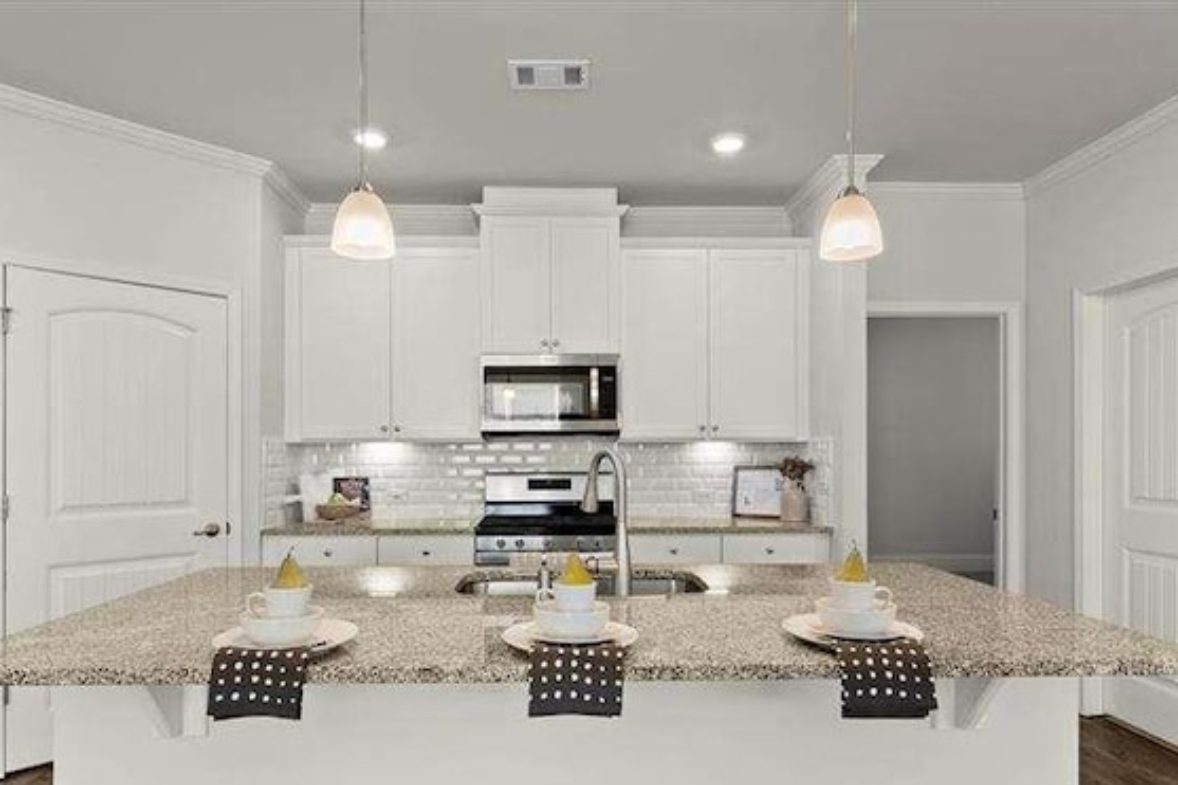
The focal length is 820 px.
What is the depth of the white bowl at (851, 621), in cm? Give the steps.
Opposite edges: (816, 616), (897, 622)
Physical size ≈ 14.4 cm
Apparent size = √((897 − 816)² + (622 − 616)²) = 81 px
Distance = focal length × physical size ÷ apparent size = 820 × 14.4 ÷ 81 = 145.8 cm
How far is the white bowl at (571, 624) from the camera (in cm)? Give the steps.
Opposite edges: (532, 624), (610, 618)
Physical size ≈ 13.7 cm
Apparent size = √((610 − 532)² + (624 − 618)²) = 78 px
Distance = focal length × physical size ÷ apparent size = 820 × 13.7 ÷ 78 = 144.0 cm
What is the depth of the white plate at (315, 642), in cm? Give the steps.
Opposite edges: (216, 635), (358, 634)
Physical size ≈ 25.6 cm
Apparent size = √((358 − 216)² + (635 − 634)²) = 142 px
Distance = focal length × physical size ÷ apparent size = 820 × 25.6 ÷ 142 = 147.8 cm
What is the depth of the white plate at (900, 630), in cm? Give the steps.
Opposite edges: (782, 628), (924, 640)
Physical size ≈ 26.1 cm
Apparent size = √((924 − 782)² + (640 − 628)²) = 143 px
Distance = focal length × physical size ÷ apparent size = 820 × 26.1 ÷ 143 = 149.7 cm
